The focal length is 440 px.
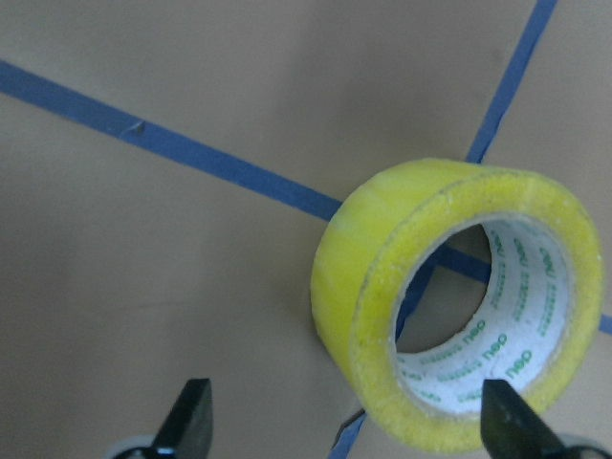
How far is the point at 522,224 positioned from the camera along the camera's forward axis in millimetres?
172

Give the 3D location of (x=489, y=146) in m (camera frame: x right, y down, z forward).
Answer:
(0.084, -0.039, 0.206)

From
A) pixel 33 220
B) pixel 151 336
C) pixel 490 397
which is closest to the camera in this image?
pixel 490 397

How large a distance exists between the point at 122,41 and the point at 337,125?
3.36 inches

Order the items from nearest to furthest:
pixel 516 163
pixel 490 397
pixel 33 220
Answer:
pixel 490 397
pixel 33 220
pixel 516 163

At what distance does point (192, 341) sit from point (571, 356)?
6.28 inches

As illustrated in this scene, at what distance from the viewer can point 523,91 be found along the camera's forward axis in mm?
205

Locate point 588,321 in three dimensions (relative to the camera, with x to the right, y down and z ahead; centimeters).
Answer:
(11.7, 3.8, 18.5)

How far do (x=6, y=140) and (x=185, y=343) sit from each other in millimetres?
101

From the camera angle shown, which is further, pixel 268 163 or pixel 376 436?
pixel 376 436

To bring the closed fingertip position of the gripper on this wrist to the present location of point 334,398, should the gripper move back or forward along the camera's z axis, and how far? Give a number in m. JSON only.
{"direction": "forward", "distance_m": 0.053}

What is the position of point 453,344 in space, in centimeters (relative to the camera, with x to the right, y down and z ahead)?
(7.2, 5.6, 22.1)

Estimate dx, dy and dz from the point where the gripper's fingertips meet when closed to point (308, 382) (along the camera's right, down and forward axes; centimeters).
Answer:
(-1.2, 1.3, 4.7)

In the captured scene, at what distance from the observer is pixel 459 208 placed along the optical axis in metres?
0.15

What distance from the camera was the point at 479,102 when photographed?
0.656ft

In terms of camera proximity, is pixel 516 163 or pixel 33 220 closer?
pixel 33 220

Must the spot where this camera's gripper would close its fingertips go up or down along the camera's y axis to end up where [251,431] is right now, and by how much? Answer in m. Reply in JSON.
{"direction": "down", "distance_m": 0.035}

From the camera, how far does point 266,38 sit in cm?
16.9

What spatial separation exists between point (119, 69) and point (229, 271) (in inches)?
3.40

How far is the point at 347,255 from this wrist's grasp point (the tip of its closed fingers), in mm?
49

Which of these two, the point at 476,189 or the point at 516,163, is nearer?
the point at 476,189

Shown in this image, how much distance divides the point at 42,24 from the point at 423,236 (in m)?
0.15

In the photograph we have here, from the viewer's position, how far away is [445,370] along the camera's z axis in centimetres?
20.5

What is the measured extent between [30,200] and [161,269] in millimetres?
52

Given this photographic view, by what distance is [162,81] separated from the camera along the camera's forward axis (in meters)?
0.16

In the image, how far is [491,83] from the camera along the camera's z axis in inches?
7.85

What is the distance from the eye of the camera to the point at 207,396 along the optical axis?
0.14 m
